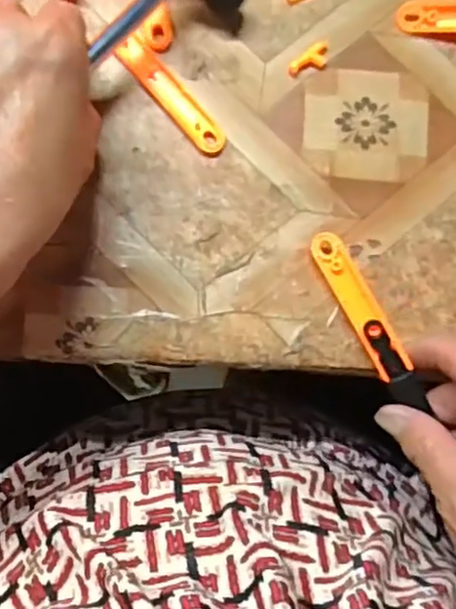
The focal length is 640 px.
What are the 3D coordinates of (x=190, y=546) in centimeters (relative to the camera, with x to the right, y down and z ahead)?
(-1.6, 10.0, 26.5)

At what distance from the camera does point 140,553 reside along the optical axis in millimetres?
262

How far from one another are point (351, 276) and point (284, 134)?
0.261 ft

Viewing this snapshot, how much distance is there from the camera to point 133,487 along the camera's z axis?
0.29m

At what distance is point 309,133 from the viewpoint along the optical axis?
0.33 m

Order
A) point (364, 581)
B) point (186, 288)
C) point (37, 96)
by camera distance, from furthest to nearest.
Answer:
point (186, 288)
point (364, 581)
point (37, 96)

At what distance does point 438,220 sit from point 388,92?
2.74 inches

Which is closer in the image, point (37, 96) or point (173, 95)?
point (37, 96)

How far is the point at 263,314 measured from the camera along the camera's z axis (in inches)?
12.35

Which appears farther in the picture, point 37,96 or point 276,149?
point 276,149

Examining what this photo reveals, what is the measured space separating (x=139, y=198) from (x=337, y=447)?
7.99 inches

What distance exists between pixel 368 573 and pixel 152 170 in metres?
0.20

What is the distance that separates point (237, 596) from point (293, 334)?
0.12 meters

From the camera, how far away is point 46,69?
0.22 m

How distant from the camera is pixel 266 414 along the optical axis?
1.351ft

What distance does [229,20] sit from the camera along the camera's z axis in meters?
0.32

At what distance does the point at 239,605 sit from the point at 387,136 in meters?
0.23

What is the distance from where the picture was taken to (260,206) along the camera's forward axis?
319 mm

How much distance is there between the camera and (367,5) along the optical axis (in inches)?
13.24

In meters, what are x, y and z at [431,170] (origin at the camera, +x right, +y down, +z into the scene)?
(0.102, -0.068, 0.332)

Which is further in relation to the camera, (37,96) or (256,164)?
(256,164)

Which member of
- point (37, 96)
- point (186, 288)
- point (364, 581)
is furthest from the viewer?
point (186, 288)

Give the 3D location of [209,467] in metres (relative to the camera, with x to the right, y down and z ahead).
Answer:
(-0.009, 0.077, 0.302)
